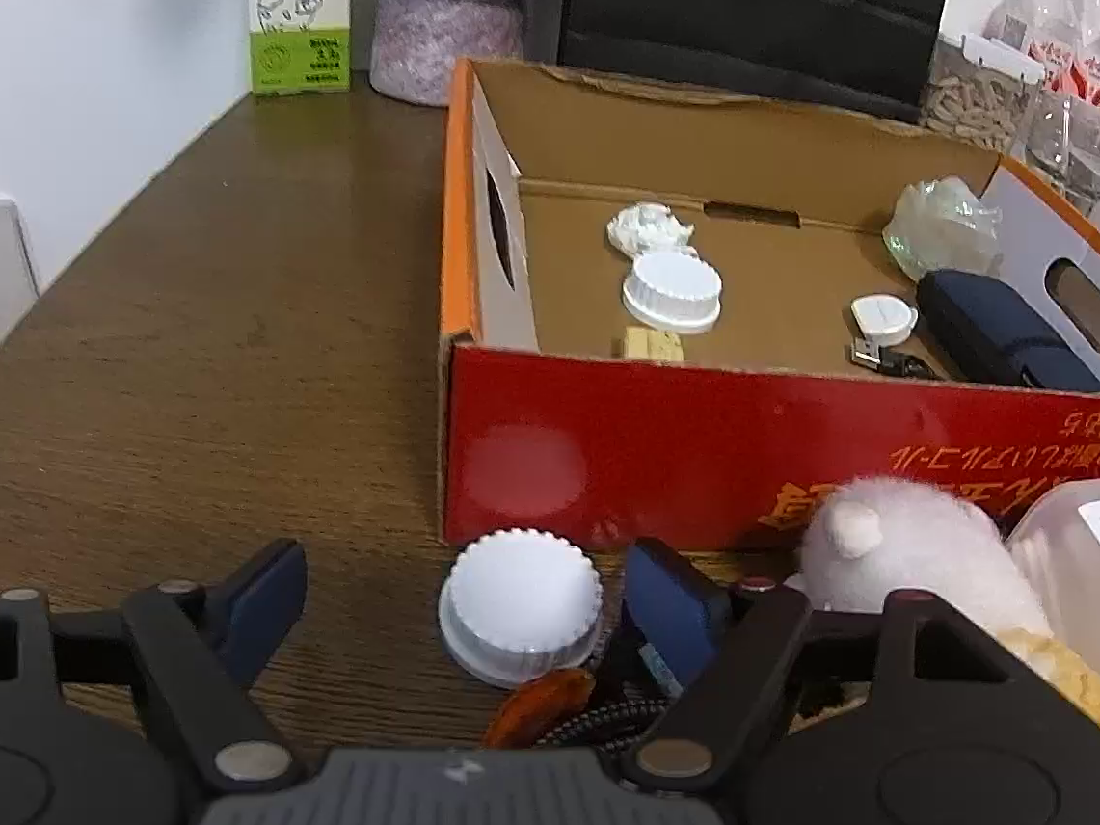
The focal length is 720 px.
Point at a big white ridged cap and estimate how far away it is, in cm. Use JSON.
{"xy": [519, 621], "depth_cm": 16.1}
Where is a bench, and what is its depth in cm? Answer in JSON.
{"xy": [165, 383], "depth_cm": 24.4}
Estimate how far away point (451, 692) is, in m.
0.164
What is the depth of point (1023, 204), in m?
0.315
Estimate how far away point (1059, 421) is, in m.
0.158
